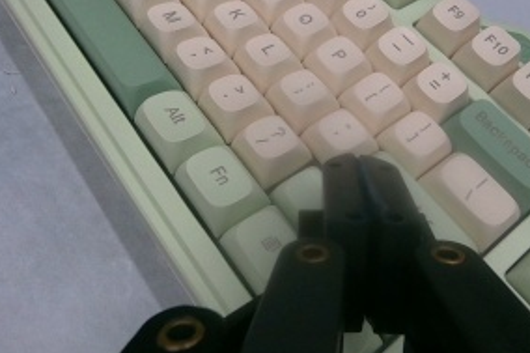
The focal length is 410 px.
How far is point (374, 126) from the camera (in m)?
0.125
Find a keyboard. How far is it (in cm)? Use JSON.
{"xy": [241, 66], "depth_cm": 13.2}
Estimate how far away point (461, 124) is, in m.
0.125
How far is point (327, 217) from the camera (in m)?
0.079
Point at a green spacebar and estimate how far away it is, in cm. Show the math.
Location: (131, 70)
Opposite edges: (76, 40), (119, 7)
Span in pixels = √((119 - 76)² + (40 - 7)²) = 54 px
Actual span ≈ 1.7 cm
Distance from the camera = focal length × actual span / span in pixels = 410 × 1.7 / 54 = 12.9 cm
